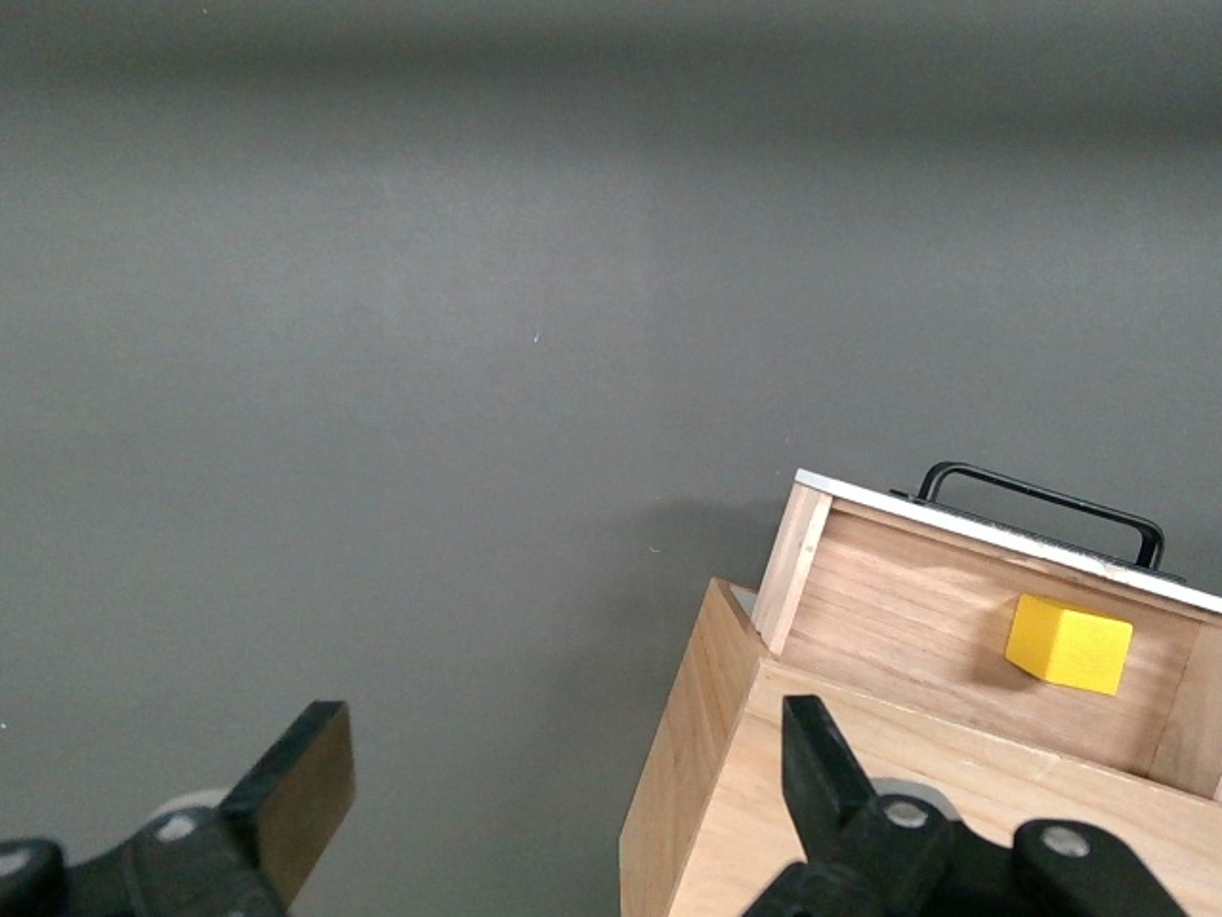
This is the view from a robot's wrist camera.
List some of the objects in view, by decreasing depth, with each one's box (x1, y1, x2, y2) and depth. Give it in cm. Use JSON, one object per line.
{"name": "wooden drawer box", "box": [621, 472, 1222, 917], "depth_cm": 51.6}
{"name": "yellow cube", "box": [1004, 594, 1132, 695], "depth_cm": 47.0}

